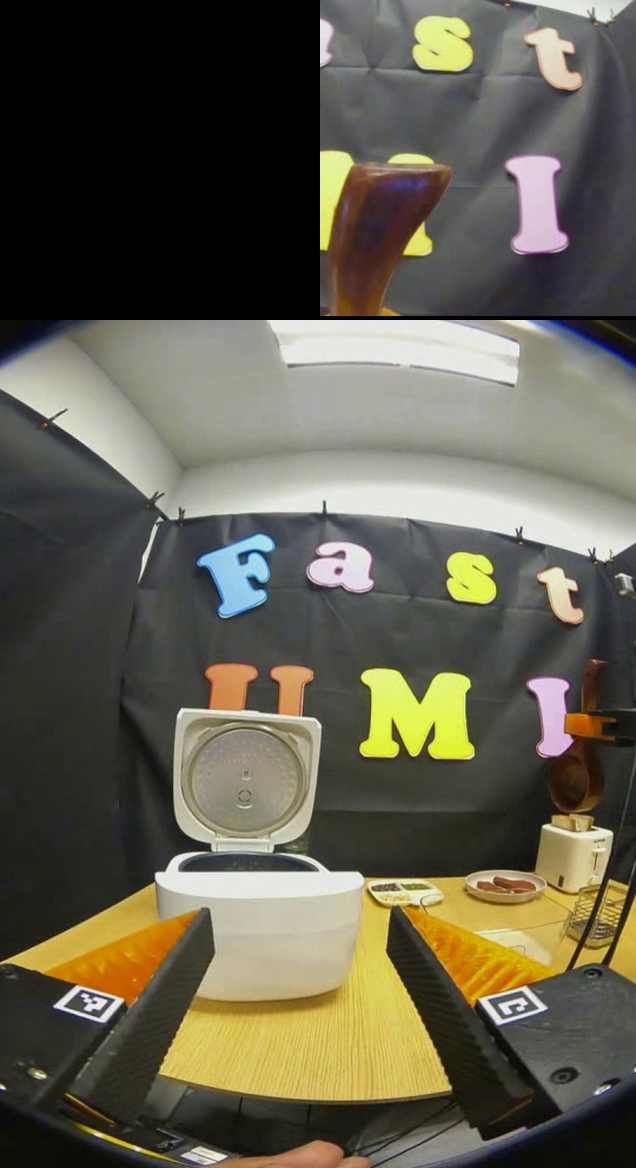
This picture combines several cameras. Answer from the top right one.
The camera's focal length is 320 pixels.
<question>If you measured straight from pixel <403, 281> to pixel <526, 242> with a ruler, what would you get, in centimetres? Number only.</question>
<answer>35.5</answer>
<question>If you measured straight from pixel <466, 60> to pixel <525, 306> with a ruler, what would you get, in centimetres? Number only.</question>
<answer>87.5</answer>
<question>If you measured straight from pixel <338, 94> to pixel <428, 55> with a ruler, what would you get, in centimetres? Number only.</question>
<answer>34.1</answer>
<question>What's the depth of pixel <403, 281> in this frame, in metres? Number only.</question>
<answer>0.746</answer>
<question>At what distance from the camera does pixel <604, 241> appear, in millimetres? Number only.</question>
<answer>926</answer>
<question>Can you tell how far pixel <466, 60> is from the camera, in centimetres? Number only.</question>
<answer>103.6</answer>
